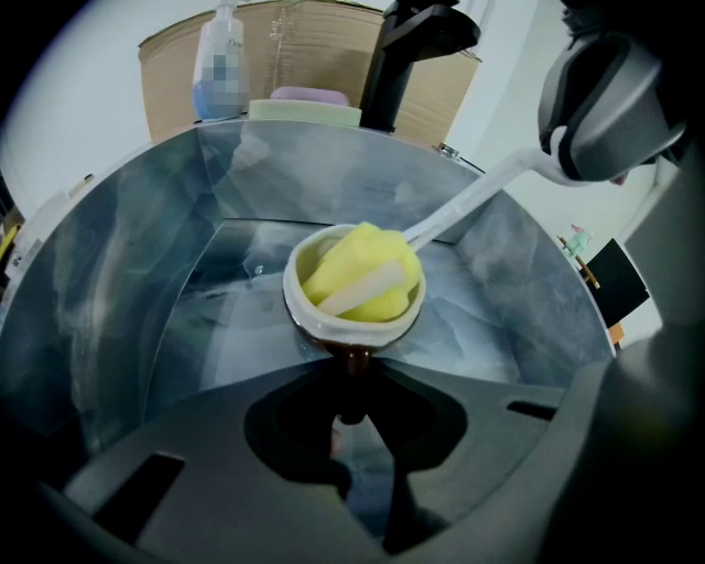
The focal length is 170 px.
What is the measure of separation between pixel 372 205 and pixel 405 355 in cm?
18.8

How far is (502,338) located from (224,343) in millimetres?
324

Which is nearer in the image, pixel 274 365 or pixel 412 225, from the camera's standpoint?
pixel 274 365

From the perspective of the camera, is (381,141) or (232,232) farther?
(232,232)

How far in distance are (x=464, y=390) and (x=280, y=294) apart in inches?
8.58

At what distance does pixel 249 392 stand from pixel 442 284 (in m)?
0.25

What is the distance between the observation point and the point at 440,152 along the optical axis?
179 mm

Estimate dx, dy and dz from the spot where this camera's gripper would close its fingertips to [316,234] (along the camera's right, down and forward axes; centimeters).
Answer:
(-3.7, -9.2, 2.2)

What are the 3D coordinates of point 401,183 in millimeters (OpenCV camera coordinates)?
(62, -123, 188)

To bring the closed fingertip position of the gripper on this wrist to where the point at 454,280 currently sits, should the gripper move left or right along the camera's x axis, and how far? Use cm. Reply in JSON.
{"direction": "right", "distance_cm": 14.5}

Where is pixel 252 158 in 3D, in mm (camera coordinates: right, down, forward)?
(-111, -137, 145)

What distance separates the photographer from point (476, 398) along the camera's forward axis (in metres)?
0.13

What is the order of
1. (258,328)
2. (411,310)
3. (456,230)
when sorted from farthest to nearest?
(456,230)
(258,328)
(411,310)

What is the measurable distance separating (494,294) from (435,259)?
0.347 ft

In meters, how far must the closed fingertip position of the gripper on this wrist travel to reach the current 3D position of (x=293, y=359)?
0.06

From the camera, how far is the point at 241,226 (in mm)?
207

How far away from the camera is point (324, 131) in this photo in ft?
0.44

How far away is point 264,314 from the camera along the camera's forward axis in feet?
0.47

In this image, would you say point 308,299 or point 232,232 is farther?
point 232,232

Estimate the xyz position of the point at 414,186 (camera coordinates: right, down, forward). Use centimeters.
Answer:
(8.1, -12.2, 19.1)

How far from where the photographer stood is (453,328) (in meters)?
0.17

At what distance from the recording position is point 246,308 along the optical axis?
14.2 cm

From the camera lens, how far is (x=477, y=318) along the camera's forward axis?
0.19 metres

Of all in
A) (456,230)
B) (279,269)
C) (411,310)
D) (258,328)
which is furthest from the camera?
(456,230)

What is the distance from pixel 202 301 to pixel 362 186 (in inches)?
8.74

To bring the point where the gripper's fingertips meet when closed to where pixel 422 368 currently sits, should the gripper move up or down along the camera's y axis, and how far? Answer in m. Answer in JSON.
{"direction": "down", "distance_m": 0.032}

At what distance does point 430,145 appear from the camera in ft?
0.66
